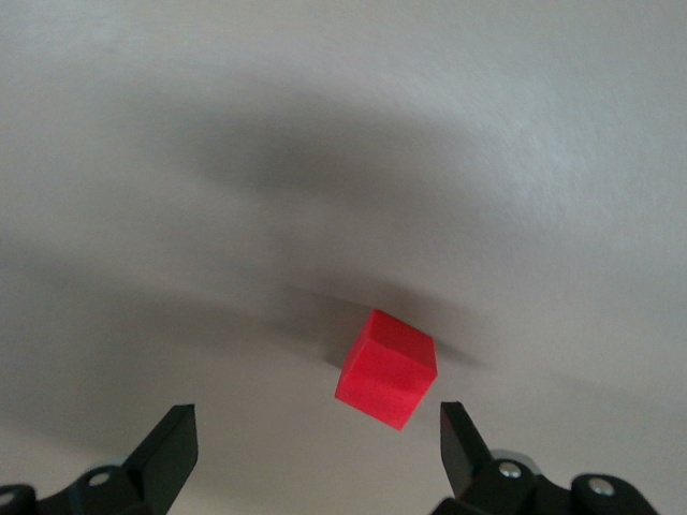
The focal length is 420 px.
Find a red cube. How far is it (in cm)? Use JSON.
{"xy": [390, 367], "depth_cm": 18.3}
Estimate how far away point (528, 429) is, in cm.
21.3
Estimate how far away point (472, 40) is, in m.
0.169
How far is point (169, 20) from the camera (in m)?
0.186
